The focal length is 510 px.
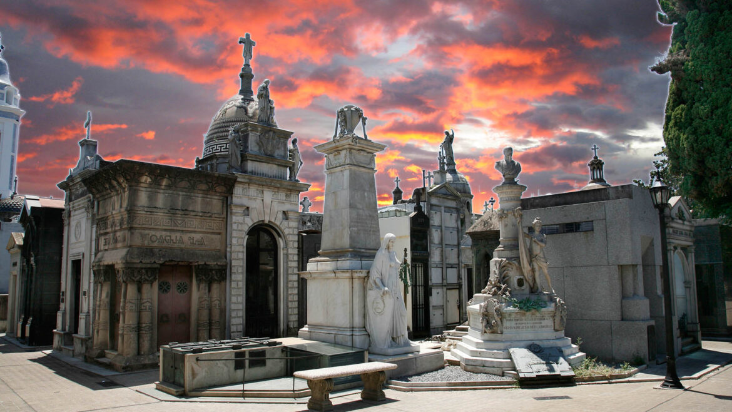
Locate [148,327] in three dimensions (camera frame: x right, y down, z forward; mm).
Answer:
(-5526, 3077, 13023)

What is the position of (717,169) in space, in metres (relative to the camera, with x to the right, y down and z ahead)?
(10.96, -1.14, 15.95)

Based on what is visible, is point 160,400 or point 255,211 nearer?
point 160,400

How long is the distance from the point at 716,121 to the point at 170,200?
16.4 meters

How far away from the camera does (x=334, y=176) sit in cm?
1152

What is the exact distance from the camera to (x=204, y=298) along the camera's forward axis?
46.7 feet

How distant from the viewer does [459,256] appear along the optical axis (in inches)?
804

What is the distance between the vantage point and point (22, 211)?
2039 cm

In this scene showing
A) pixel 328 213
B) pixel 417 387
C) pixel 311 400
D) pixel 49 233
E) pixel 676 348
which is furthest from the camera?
pixel 49 233

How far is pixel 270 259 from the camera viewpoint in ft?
53.0

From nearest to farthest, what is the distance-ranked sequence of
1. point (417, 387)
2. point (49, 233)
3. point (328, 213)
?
1. point (417, 387)
2. point (328, 213)
3. point (49, 233)

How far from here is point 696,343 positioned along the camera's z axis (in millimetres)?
16594

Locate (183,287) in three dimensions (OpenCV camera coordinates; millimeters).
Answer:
(-5075, 2255, 14258)

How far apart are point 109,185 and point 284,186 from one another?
5.00 m

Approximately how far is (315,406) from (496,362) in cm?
462

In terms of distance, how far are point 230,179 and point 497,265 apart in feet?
26.0

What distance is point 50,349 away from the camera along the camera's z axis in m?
17.1

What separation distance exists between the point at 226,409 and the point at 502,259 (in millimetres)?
7457

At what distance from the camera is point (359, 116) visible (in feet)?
38.2

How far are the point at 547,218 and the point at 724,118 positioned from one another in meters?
6.42

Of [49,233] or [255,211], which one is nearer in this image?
[255,211]

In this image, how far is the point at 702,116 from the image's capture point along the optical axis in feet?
53.1

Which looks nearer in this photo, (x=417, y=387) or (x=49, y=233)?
(x=417, y=387)
